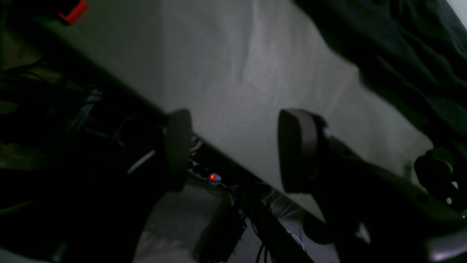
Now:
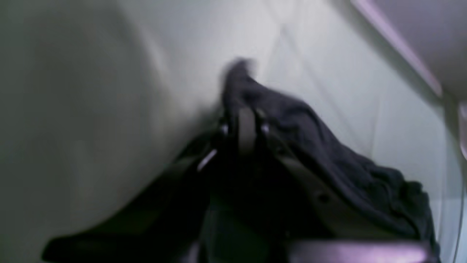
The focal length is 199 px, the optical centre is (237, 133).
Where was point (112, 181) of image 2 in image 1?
[276, 38]
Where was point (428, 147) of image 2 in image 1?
out of view
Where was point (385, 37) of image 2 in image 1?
out of view
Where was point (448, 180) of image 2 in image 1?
out of view
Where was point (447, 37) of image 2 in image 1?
out of view
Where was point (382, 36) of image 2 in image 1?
out of view
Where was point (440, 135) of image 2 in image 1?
out of view
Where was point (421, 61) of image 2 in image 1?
out of view
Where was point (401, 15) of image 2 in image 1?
out of view
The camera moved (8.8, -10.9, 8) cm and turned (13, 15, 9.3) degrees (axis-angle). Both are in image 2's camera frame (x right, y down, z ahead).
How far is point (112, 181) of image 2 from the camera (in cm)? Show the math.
Match in image 1: (276, 38)
Lens distortion: small
With the camera's turn undone = (276, 38) rotated by (-13, -15, -9.3) degrees = (211, 89)
Parallax in x = 211 - 112 = 99 px
Pixels from centre = 211 - 237 = -26 px
Depth = (focal length × move right - pixels from centre × move ahead) / parallax = (199 × 8.8 - (-26) × 8) / 99 = (1751.2 - (-208)) / 99 = 1959.2 / 99 = 19.8 cm
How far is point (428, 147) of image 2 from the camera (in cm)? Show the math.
Match in image 1: out of view, so can't triangulate
Estimated depth ≈ 44.6 cm
